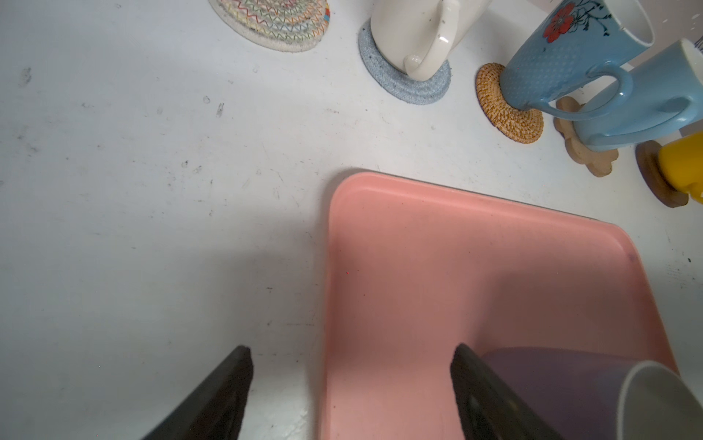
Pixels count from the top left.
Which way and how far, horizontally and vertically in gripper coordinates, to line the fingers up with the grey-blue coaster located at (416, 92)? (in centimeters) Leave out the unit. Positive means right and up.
(6.6, 7.9)
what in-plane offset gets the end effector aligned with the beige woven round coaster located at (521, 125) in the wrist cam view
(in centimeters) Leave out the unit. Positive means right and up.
(20.7, 4.4)
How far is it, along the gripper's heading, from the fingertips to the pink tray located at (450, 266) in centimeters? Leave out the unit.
10.1
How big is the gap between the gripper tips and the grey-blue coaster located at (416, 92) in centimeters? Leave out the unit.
23.3
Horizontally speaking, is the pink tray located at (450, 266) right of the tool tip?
yes
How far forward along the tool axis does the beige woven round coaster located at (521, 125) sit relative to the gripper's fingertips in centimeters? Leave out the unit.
24.8
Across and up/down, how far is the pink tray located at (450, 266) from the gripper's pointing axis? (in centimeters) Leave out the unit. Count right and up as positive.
(8.3, -3.9)
